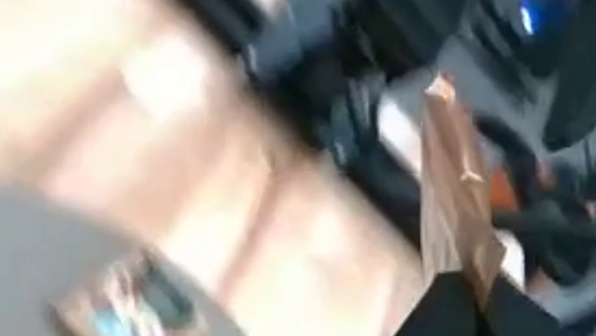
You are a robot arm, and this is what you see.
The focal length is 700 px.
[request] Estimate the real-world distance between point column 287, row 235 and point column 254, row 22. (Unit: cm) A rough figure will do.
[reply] About 20 cm
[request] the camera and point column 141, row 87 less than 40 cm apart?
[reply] No
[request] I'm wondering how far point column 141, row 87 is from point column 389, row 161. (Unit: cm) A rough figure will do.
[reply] About 25 cm
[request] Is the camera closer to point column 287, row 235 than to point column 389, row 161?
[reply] Yes
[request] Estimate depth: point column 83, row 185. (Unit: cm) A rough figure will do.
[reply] About 43 cm
